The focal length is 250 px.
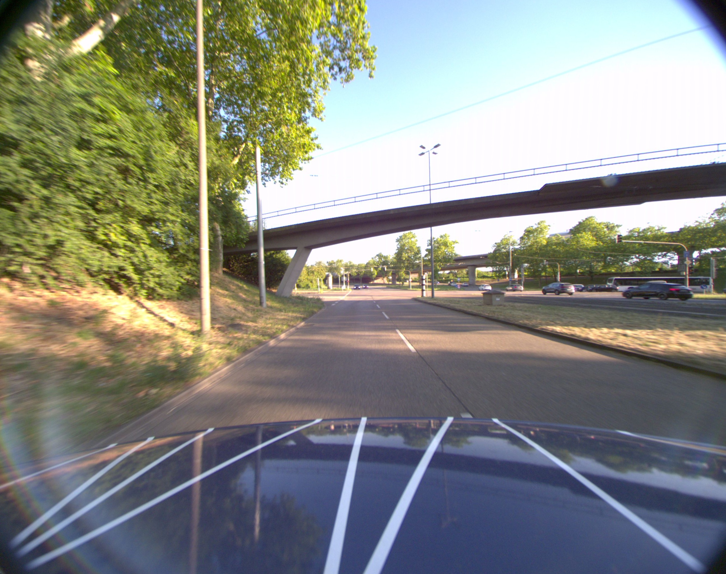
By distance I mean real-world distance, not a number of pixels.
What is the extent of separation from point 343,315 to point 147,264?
29.7ft

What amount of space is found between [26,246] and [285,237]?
15432 millimetres

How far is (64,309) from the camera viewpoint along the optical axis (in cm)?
579

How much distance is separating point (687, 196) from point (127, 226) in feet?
79.7

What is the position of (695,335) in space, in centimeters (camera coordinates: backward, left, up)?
(-705, -917, -126)

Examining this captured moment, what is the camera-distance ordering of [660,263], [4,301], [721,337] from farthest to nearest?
[660,263], [721,337], [4,301]

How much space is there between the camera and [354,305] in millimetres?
21645

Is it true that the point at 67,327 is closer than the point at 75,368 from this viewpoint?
No

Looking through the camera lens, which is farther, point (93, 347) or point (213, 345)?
point (213, 345)

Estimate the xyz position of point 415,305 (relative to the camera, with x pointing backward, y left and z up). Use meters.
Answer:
(-21.11, -4.24, -1.29)

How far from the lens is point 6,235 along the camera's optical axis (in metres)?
4.84

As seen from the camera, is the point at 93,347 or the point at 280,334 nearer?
the point at 93,347

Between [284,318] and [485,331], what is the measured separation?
8.64 metres

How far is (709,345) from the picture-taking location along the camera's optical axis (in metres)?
5.98

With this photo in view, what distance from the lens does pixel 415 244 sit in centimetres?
7454

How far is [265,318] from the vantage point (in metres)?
11.7

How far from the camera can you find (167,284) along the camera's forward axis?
26.0 feet

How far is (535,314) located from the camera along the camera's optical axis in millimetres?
12601

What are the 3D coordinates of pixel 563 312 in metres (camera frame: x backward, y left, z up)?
(-12.82, -10.01, -1.14)

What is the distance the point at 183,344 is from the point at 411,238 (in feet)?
248

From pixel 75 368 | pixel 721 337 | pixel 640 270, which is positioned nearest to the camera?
pixel 75 368

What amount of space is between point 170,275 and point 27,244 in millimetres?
3447

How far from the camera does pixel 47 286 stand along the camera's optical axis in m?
6.32
